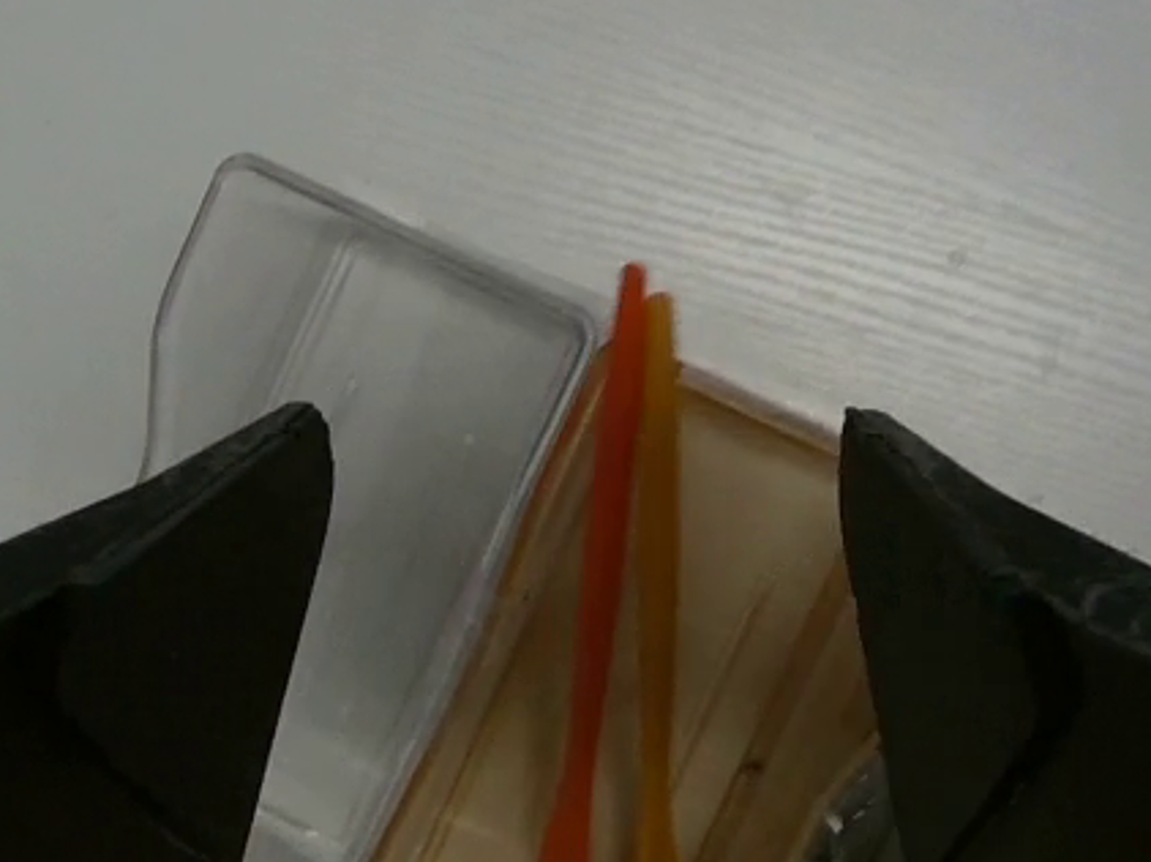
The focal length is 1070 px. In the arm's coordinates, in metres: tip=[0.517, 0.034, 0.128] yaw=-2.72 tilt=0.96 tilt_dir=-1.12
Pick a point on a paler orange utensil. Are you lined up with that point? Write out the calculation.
Paler orange utensil: at (658, 576)
Where the gripper would land if lowered straight down: (617, 415)
Offset right in the image ~ 0.009 m
Offset up in the image ~ -0.038 m
Image right, in the arm's axes = (cos(yaw), sin(yaw)) = (cos(-2.72), sin(-2.72)) = (-0.912, -0.409)
Image up, in the arm's axes = (-sin(yaw), cos(yaw)) = (0.409, -0.912)
Move = offset right * image right + offset up * image up = 0.009 * (-0.912, -0.409) + (-0.038) * (0.409, -0.912) = (-0.024, 0.031) m
Goal = tip + move = (0.517, 0.034) + (-0.024, 0.031) = (0.493, 0.065) m
Distance to move = sqrt((-0.024)**2 + 0.031**2) = 0.039 m
Lined up (within 0.02 m)? 0.039 >= 0.02, so no
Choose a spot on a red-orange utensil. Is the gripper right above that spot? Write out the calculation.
Red-orange utensil: at (601, 546)
Where the gripper would land if lowered straight down: (617, 415)
Offset right in the image ~ -0.004 m
Offset up in the image ~ -0.031 m
Image right, in the arm's axes = (cos(yaw), sin(yaw)) = (cos(-2.72), sin(-2.72)) = (-0.912, -0.409)
Image up, in the arm's axes = (-sin(yaw), cos(yaw)) = (0.409, -0.912)
Move = offset right * image right + offset up * image up = -0.004 * (-0.912, -0.409) + (-0.031) * (0.409, -0.912) = (-0.009, 0.030) m
Goal = tip + move = (0.517, 0.034) + (-0.009, 0.030) = (0.508, 0.064) m
Distance to move = sqrt((-0.009)**2 + 0.030**2) = 0.031 m
Lined up (within 0.02 m)? 0.031 >= 0.02, so no
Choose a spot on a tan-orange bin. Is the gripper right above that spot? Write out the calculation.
Tan-orange bin: at (762, 546)
Where the gripper would land if lowered straight down: (617, 415)
Offset right in the image ~ 0.034 m
Offset up in the image ~ -0.031 m
Image right, in the arm's axes = (cos(yaw), sin(yaw)) = (cos(-2.72), sin(-2.72)) = (-0.912, -0.409)
Image up, in the arm's axes = (-sin(yaw), cos(yaw)) = (0.409, -0.912)
Move = offset right * image right + offset up * image up = 0.034 * (-0.912, -0.409) + (-0.031) * (0.409, -0.912) = (-0.044, 0.014) m
Goal = tip + move = (0.517, 0.034) + (-0.044, 0.014) = (0.473, 0.048) m
Distance to move = sqrt((-0.044)**2 + 0.014**2) = 0.046 m
Lined up (within 0.02 m)? 0.046 >= 0.02, so no
